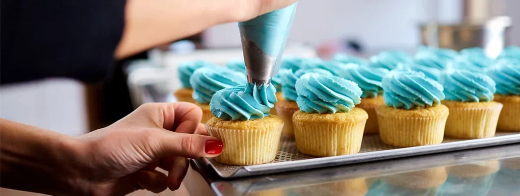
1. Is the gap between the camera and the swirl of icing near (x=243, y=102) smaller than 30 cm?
Nope.
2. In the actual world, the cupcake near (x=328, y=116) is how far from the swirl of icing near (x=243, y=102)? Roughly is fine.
Close to 9 cm.
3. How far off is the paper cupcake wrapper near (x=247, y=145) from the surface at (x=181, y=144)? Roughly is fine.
Best guess: 7 cm.
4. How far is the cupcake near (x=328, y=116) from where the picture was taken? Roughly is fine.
About 69 cm from the camera.
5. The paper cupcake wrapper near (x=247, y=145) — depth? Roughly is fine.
Maybe 67 cm.
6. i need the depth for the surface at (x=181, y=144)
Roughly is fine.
The depth is 63 cm.
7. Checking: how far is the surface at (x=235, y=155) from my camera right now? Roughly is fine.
Around 67 cm.
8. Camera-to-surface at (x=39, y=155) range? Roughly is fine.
Close to 64 cm.
